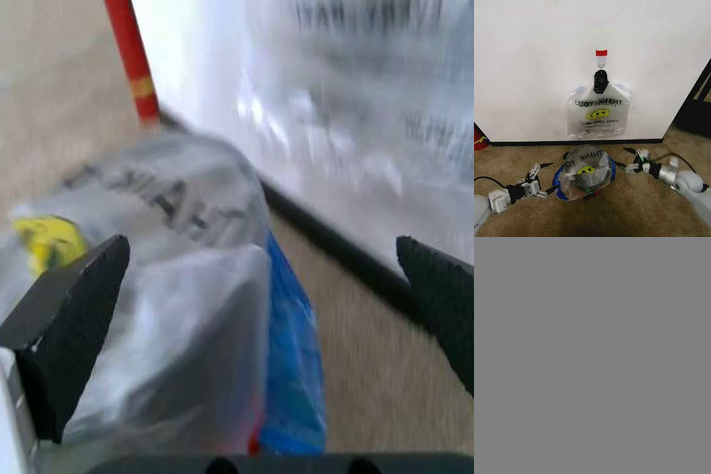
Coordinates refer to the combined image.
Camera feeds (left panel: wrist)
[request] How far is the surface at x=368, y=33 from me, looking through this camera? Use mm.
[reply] ~267 millimeters
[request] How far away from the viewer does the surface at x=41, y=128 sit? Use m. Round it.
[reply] ~1.20 meters
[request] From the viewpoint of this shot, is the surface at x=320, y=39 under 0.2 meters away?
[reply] no
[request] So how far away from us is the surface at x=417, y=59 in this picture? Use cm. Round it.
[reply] ~24 centimeters
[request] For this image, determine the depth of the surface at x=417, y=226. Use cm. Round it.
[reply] ~29 centimeters
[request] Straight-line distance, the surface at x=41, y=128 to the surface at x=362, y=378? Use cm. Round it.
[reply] ~128 centimeters
